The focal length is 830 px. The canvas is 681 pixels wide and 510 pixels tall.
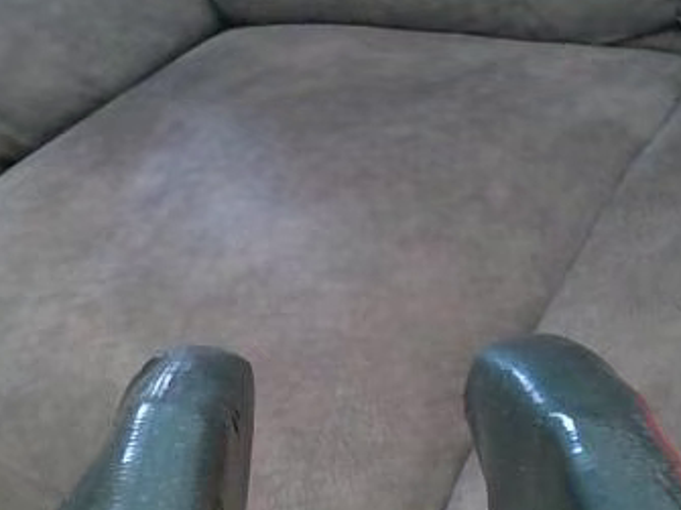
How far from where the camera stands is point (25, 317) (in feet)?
1.76

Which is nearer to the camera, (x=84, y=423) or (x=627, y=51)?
(x=84, y=423)

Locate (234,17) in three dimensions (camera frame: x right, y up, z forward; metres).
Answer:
(-0.111, 0.247, 0.878)

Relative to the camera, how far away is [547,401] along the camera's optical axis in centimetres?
7.8

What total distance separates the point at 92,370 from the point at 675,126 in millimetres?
413

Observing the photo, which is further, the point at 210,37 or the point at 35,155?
the point at 210,37

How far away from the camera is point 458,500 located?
1.292ft

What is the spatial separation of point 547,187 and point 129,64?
1.506ft

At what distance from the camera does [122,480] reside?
65mm

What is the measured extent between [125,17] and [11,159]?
200 mm

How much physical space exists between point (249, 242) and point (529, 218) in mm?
173

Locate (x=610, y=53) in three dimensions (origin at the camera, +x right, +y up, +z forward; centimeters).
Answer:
(20.8, 15.5, 65.9)

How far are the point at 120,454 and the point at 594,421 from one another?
1.66 inches

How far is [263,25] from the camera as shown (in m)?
0.86

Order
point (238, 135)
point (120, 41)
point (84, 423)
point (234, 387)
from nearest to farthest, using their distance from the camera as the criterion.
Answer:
1. point (234, 387)
2. point (84, 423)
3. point (238, 135)
4. point (120, 41)

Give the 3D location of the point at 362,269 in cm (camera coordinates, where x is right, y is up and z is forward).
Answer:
(1.2, -0.9, 48.8)

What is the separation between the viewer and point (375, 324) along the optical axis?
18.13 inches

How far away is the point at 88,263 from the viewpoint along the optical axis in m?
0.55

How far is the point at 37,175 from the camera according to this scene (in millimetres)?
660

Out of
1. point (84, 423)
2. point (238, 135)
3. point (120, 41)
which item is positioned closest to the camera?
point (84, 423)

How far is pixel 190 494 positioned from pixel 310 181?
49.7 cm

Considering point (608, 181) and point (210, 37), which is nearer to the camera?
point (608, 181)

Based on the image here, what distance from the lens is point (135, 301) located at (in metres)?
0.51
